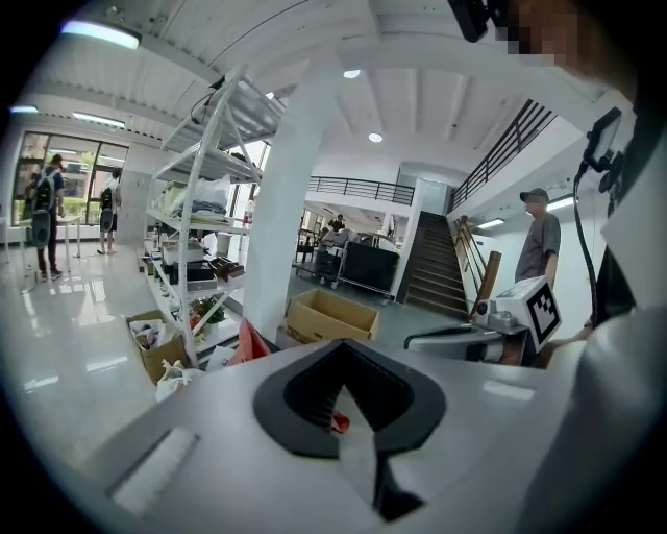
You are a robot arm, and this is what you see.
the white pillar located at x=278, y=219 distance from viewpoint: 92 cm
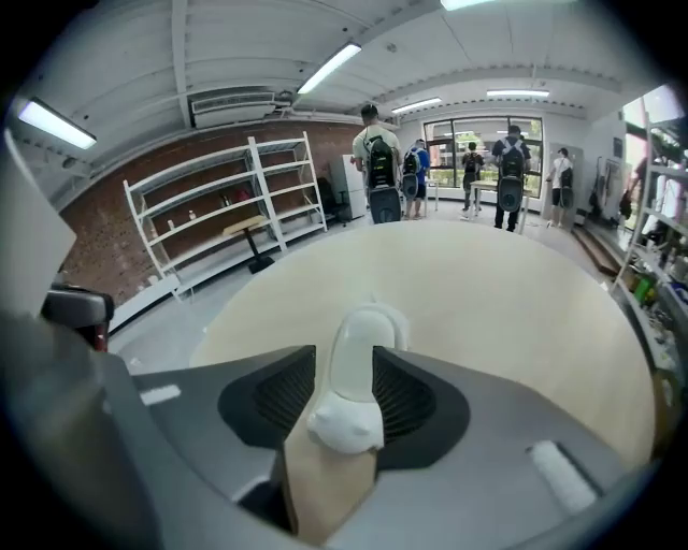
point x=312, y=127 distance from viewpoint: 290 cm
